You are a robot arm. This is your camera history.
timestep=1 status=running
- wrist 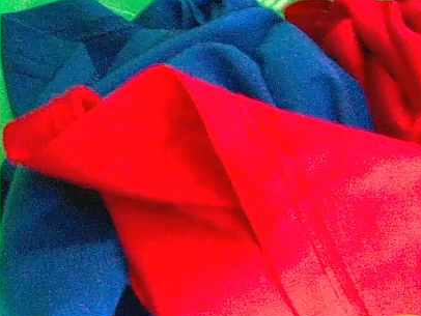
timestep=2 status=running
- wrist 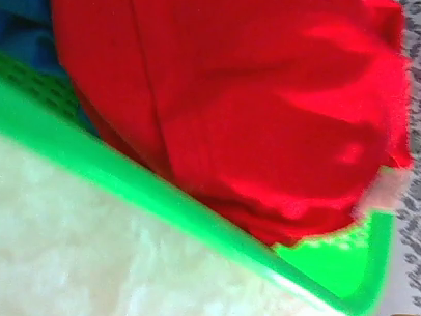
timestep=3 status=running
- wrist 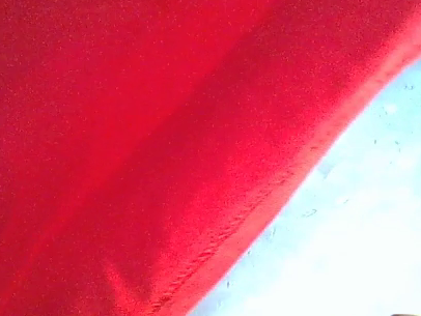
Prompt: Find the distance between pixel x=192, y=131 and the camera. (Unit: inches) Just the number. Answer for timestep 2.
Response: 7.6

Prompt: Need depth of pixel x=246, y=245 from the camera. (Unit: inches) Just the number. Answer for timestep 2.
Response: 7.8

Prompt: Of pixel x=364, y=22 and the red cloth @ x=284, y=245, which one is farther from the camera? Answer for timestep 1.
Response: pixel x=364, y=22

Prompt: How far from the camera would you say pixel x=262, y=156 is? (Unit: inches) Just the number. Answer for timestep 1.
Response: 4.9

